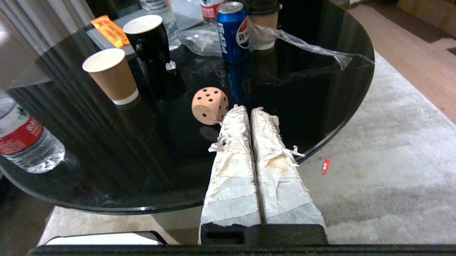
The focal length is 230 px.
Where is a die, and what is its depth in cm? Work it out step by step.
Position in the image: (210, 105)
Endpoints: (210, 86), (210, 125)
Apparent span = 125 - 86 = 39 px
Real span ≈ 7.0 cm
Depth = focal length × real span / apparent span = 230 × 7.0 / 39 = 41.3 cm
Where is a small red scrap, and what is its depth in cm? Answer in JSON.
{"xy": [325, 166], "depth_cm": 82.0}
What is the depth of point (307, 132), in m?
0.385
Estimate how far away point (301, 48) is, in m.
0.553
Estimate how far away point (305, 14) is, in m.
0.670
